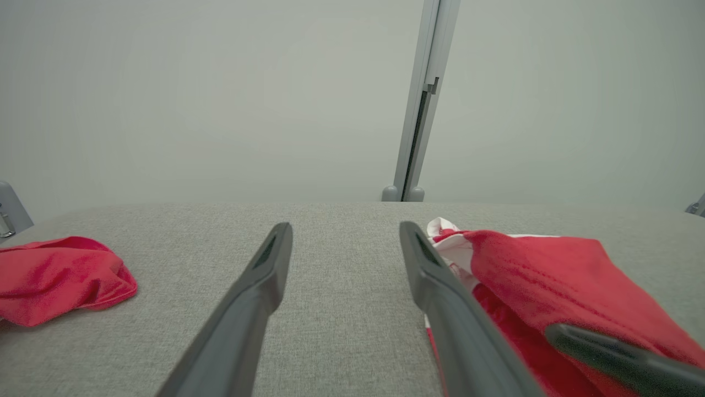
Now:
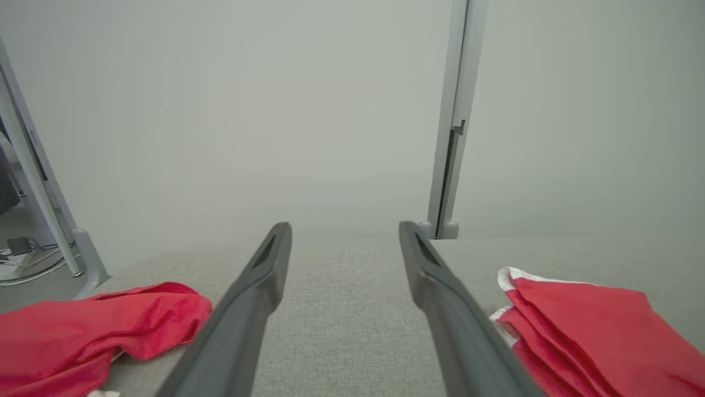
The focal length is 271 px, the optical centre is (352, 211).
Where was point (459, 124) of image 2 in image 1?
[432, 82]
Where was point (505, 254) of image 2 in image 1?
[469, 218]
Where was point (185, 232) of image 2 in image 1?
[126, 188]
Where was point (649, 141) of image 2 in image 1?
[616, 116]
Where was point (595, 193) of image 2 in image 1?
[558, 165]
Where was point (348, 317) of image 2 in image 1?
[289, 279]
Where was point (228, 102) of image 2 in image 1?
[170, 33]
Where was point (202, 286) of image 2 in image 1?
[121, 243]
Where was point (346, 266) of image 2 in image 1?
[296, 224]
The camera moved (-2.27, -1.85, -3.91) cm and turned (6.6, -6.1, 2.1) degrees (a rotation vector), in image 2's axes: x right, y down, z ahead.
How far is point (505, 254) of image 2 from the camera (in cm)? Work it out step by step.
Match in image 1: (469, 218)
Lens distortion: small
With the camera's turn undone = (469, 218) rotated by (-6.6, 6.1, -2.1) degrees = (507, 246)
Parallax in y = 246 - 254 = -8 px, too small to triangulate
Depth by eye ≈ 37.2 cm
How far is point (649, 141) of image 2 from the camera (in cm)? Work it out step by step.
Match in image 1: (616, 116)
Lens distortion: too large to triangulate
Depth by eye ≈ 64.7 cm
